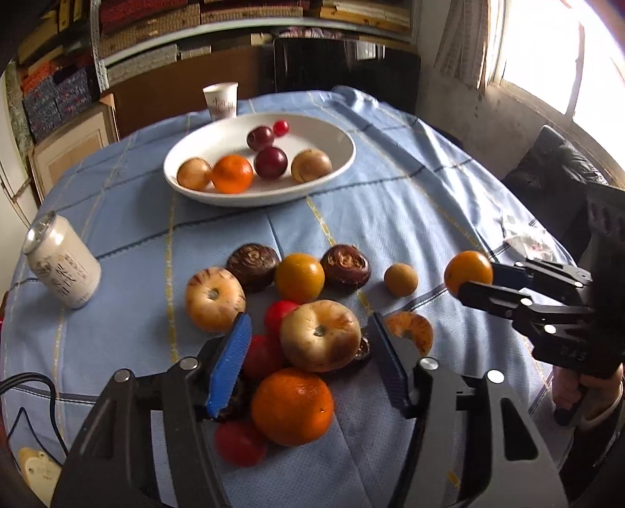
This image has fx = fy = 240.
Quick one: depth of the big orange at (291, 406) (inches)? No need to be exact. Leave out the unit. 4
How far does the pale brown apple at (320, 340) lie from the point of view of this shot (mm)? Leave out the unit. 121
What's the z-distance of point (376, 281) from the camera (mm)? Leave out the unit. 203
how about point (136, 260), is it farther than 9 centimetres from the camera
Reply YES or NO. YES
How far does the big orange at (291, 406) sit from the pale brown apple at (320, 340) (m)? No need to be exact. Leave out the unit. 0.04
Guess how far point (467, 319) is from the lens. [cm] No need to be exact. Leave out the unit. 18
